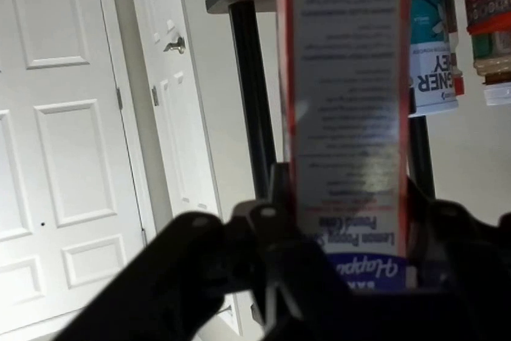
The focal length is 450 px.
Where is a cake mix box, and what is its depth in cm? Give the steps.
Location: (349, 83)
Edges: (283, 109), (408, 109)
Span in the image = 408 - 283 = 125 px
Physical span ≈ 3.8 cm
Depth = focal length · physical span / span in the image = 450 · 3.8 / 125 = 13.7 cm
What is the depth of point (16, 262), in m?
2.115
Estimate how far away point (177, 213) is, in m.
2.320
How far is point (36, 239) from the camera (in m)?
2.153
